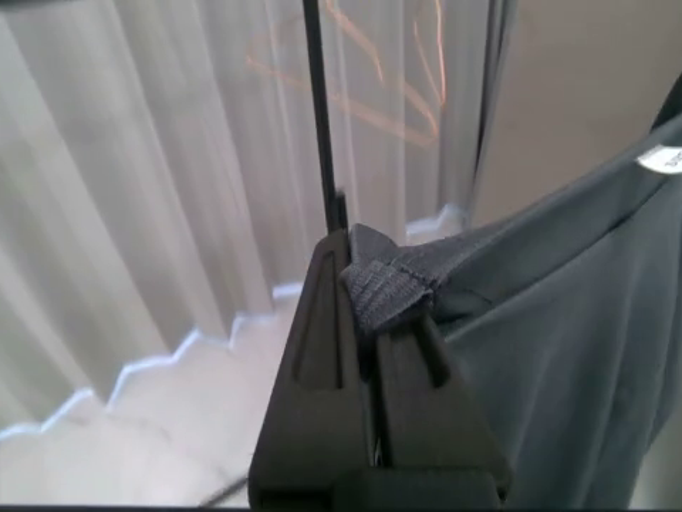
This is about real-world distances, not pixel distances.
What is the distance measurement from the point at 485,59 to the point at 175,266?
127.9 centimetres

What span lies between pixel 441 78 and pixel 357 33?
1.448ft

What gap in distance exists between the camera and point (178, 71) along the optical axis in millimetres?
1112

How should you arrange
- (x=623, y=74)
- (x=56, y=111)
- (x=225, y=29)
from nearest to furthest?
(x=56, y=111) → (x=225, y=29) → (x=623, y=74)

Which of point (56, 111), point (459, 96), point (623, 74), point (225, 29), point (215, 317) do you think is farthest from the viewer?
point (459, 96)

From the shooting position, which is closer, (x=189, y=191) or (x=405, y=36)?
(x=189, y=191)

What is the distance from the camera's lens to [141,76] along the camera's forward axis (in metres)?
1.064

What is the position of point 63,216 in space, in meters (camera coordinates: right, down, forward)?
(-0.700, -0.099, 1.113)

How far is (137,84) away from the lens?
1063 mm

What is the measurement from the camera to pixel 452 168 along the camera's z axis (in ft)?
6.400

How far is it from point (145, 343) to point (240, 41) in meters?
0.936

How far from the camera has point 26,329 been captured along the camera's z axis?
118.3 centimetres

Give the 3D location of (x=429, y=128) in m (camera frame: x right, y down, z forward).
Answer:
(0.332, -0.476, 1.751)

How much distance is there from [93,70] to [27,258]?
485 millimetres

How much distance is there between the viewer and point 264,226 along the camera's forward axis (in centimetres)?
146.9

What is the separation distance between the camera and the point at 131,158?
114.1 cm

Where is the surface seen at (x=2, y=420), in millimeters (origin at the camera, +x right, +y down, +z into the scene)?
(-982, 476, 1259)

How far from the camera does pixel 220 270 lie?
144.1 cm

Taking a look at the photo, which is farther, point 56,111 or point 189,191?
point 189,191

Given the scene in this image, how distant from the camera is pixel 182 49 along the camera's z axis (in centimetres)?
109.3

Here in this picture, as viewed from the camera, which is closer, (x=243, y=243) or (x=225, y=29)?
(x=225, y=29)

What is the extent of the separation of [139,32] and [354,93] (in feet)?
2.168

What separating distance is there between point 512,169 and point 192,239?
109.8 centimetres
